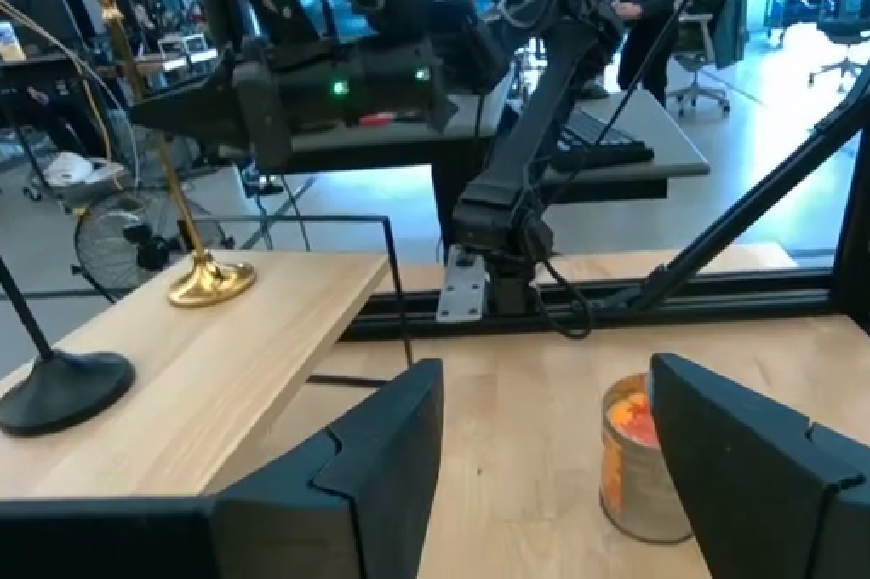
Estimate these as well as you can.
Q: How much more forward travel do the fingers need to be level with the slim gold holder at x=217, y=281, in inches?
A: The remaining forward travel before the fingers are even with the slim gold holder at x=217, y=281 is 12.0 inches.
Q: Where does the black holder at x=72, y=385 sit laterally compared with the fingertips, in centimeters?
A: For the fingers to line up with the black holder at x=72, y=385, the hand should shift 25.1 centimeters to the left.
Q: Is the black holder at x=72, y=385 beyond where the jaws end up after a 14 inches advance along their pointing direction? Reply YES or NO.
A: NO
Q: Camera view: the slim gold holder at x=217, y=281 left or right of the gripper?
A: The slim gold holder at x=217, y=281 lies to the gripper's left.
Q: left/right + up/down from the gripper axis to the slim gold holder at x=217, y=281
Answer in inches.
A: The alignment correction needed for the slim gold holder at x=217, y=281 in the gripper's own frame is 8.9 inches to the left and 3.7 inches down.
